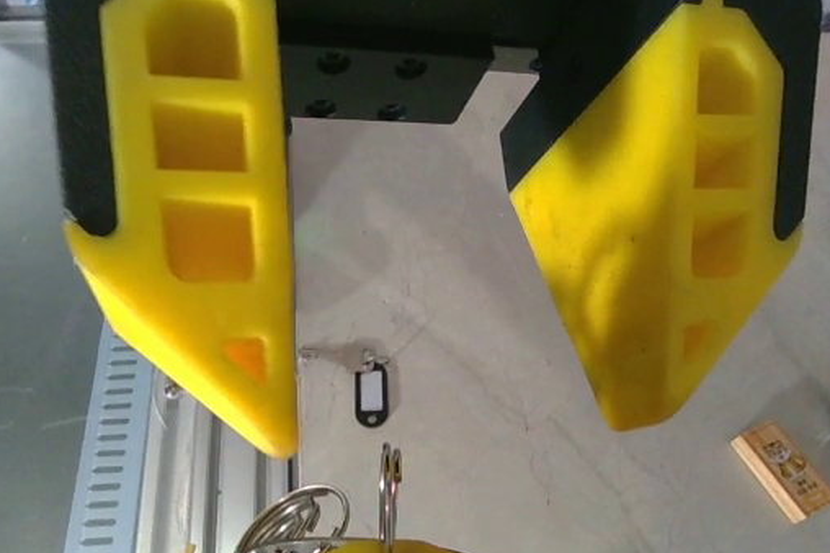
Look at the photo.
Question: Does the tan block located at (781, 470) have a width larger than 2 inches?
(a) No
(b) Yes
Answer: a

